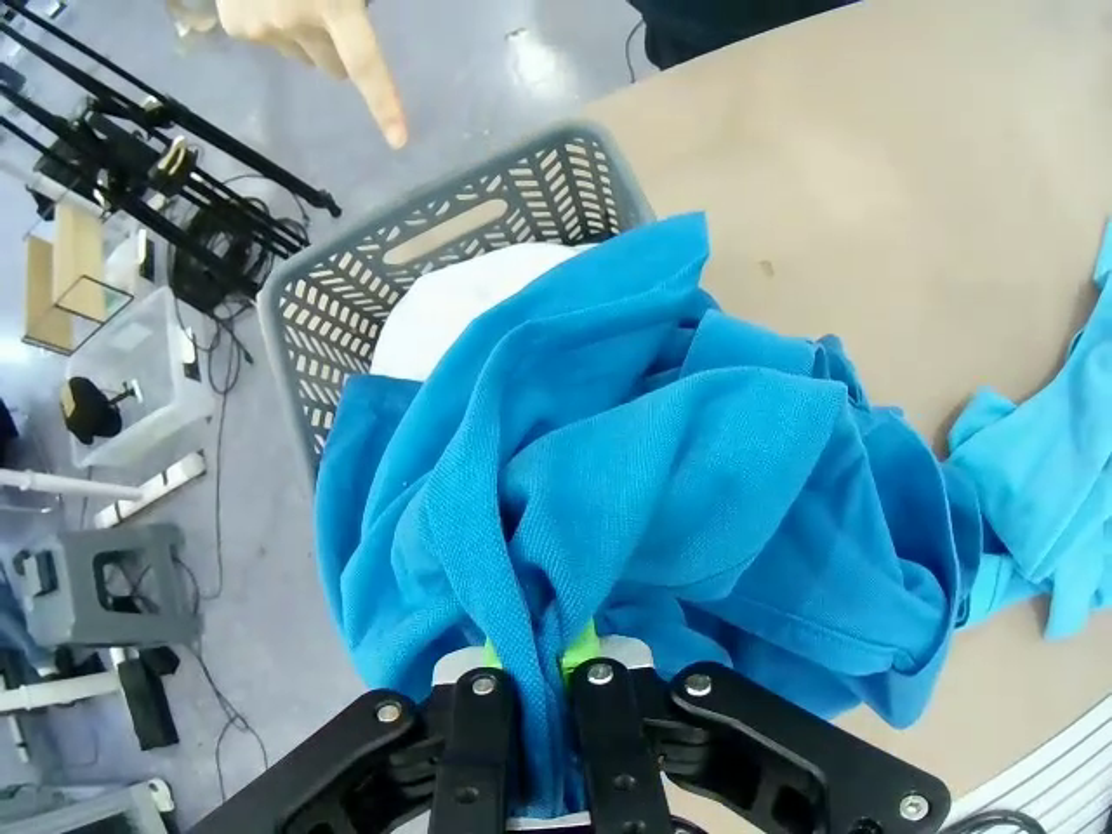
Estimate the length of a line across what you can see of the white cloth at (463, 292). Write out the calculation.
Physical size ≈ 12.9 cm
Opposite edges: (372, 369), (524, 243)
Apparent size = √((524 − 372)² + (369 − 243)²) = 197 px
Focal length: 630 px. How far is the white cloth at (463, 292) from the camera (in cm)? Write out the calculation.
Depth = focal length × physical size ÷ apparent size = 630 × 12.9 ÷ 197 = 41.3 cm
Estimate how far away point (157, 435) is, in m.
1.53
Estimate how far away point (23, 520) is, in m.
1.73
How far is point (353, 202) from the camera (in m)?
1.54
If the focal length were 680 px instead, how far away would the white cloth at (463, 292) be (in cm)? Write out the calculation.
Depth = focal length × physical size ÷ apparent size = 680 × 12.9 ÷ 197 = 44.5 cm
